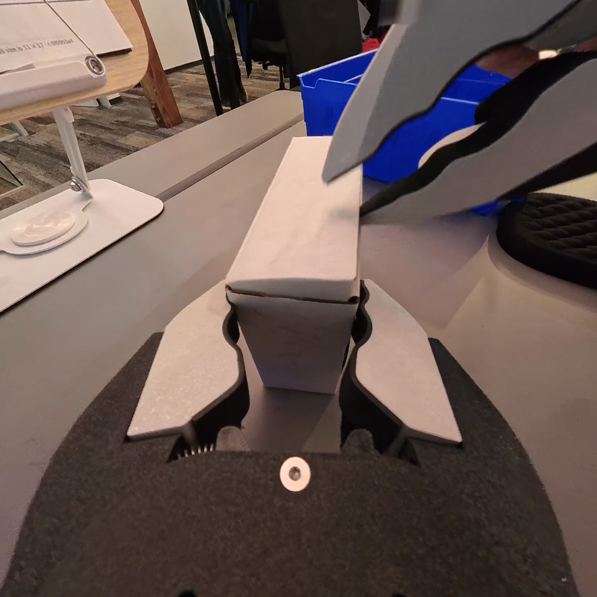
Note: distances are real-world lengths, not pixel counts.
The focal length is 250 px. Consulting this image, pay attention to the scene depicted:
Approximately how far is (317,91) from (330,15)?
122.1 cm

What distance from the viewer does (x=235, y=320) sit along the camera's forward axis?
4.05 inches

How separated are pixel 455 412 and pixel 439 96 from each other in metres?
0.096

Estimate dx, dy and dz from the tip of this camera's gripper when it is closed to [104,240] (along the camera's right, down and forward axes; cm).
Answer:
(-21.6, -5.6, 13.7)

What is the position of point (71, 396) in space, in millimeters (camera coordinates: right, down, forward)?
(-161, 70, 178)

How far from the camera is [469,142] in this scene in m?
0.093

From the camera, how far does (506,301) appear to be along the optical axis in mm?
217

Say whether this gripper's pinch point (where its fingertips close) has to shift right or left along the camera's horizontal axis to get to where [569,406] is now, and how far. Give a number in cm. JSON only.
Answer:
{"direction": "right", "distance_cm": 17.8}

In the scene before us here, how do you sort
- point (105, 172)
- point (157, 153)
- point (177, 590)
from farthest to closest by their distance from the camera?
point (157, 153)
point (105, 172)
point (177, 590)

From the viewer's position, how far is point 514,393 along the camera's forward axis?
17.0 cm

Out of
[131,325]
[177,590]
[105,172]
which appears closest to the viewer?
[177,590]

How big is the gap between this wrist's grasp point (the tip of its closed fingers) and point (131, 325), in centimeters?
16.1

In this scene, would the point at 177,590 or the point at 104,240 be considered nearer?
the point at 177,590

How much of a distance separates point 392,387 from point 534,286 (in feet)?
0.800

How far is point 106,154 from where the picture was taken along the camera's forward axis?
217.7 cm

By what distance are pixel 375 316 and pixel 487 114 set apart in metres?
0.098

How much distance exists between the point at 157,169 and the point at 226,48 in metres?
2.565

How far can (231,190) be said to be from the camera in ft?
1.145

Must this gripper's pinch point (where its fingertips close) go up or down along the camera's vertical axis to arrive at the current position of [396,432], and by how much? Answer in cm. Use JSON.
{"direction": "down", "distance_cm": 4.2}

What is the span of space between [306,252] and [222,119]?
1.916 feet

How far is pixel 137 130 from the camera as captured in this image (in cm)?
251.1

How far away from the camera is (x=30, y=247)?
269 millimetres

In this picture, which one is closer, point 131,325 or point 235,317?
point 235,317

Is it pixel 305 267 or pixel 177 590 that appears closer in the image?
pixel 177 590

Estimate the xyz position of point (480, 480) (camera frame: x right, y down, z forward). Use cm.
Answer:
(3.8, 3.8, 5.2)

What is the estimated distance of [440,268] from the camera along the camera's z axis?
24.4 cm

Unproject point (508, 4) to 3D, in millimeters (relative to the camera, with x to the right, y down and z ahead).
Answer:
(55, -77, 66)
